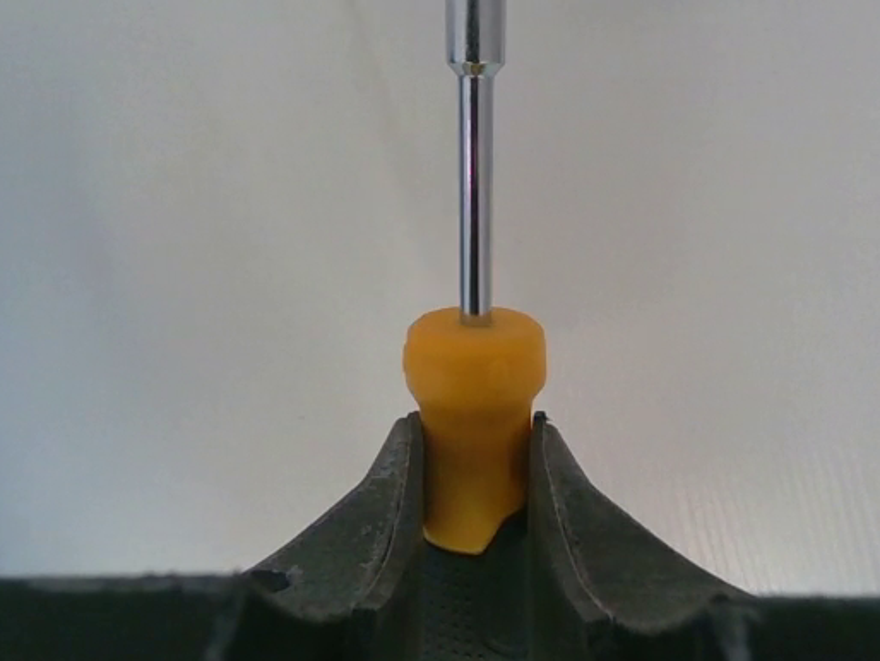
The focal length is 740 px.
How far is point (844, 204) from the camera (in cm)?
21.3
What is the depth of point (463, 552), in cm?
13.4
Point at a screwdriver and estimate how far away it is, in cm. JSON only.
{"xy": [475, 369], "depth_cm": 12.5}
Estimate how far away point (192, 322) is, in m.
0.24
